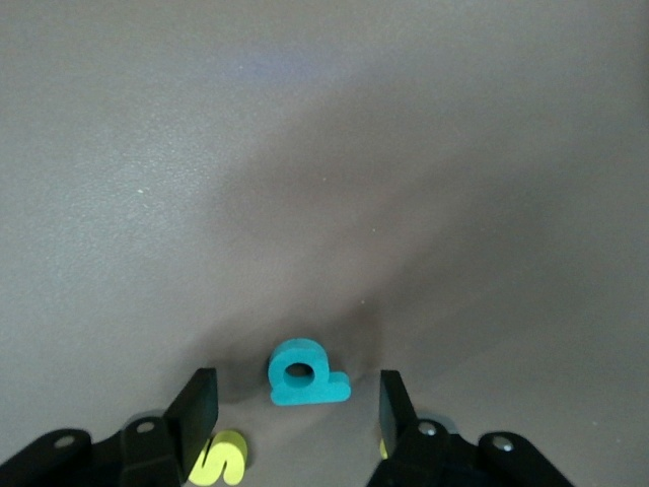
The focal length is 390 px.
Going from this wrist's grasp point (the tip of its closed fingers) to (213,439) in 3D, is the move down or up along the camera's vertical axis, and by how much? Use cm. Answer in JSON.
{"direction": "down", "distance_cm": 2.1}

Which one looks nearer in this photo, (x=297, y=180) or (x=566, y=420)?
(x=297, y=180)

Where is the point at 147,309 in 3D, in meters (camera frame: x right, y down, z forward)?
(-0.070, 0.025, 0.153)

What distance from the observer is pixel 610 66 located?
0.145 metres

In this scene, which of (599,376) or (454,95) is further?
(599,376)

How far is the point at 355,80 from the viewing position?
142 mm

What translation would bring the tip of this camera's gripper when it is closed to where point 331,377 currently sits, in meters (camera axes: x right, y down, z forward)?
(0.012, -0.007, -0.008)

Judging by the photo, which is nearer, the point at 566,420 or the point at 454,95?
the point at 454,95

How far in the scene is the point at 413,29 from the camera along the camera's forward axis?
0.457ft

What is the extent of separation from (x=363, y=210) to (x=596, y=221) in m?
0.094

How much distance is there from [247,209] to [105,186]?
2.08 inches

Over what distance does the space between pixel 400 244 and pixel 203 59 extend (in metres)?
0.099

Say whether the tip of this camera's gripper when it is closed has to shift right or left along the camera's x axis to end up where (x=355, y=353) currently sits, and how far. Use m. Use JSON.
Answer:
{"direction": "right", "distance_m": 0.022}

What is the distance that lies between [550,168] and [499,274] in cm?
4.5

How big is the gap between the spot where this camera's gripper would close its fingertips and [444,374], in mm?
60

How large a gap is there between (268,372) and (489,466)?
0.295 ft

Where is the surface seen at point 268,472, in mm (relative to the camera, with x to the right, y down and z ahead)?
(-25, 98, 168)

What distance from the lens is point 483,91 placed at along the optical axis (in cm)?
14.4

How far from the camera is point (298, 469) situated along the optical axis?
0.169m

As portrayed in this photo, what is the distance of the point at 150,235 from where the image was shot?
148mm

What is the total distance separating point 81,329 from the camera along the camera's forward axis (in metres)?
0.153

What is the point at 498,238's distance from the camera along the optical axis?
154mm

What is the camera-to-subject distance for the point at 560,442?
172 millimetres

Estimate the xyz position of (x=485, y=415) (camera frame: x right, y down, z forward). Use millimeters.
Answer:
(68, 74, 168)

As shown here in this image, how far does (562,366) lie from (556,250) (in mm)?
51
